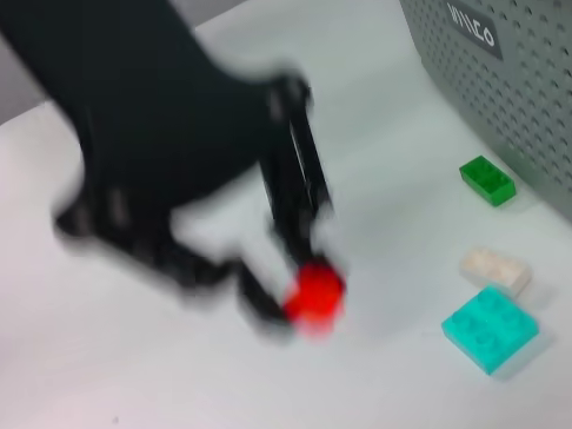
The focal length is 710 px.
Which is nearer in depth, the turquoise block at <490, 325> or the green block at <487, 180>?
The turquoise block
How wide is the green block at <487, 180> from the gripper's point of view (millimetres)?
Around 18 millimetres
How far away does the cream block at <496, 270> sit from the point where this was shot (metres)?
Around 0.349 metres
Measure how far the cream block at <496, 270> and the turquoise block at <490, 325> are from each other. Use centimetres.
Around 3.5 centimetres
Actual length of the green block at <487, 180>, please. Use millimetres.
Around 33 millimetres
